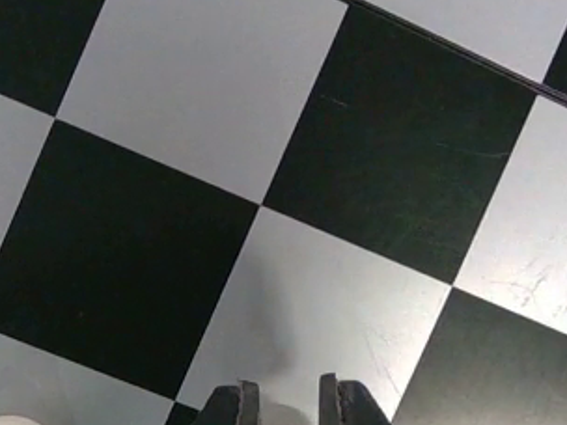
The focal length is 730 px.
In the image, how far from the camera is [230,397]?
8.7 cm

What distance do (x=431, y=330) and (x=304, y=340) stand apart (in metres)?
0.019

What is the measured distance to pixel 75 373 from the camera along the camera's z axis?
10.7cm

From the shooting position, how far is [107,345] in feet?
0.352

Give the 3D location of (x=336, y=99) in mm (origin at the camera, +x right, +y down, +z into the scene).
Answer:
(8, -16, 105)

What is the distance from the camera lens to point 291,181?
10.6cm

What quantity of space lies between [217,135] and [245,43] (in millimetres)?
14

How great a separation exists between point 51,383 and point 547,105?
84 millimetres

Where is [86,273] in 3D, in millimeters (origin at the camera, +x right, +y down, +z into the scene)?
(-28, 9, 105)

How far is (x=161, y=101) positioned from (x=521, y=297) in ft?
0.202

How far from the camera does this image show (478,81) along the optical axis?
0.351ft

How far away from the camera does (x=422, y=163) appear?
108mm

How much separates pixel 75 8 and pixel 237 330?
0.169 feet

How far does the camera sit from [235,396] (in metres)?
0.088

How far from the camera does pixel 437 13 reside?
0.345 feet

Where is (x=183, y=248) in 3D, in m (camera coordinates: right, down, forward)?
(-0.014, 0.005, 0.106)

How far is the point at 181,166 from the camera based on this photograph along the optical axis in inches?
4.12
